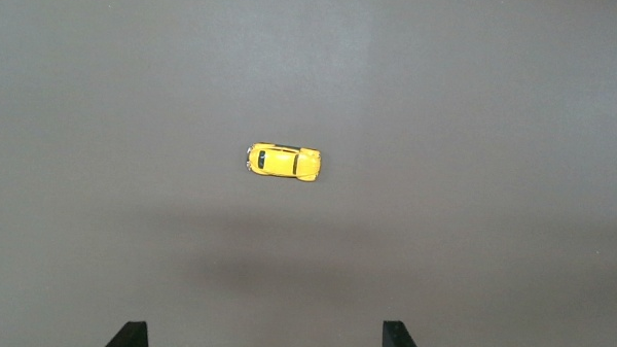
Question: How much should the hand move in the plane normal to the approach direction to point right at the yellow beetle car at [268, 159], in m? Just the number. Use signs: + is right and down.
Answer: -0.023, -0.054

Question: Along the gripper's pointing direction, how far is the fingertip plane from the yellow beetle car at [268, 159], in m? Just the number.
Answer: 0.419

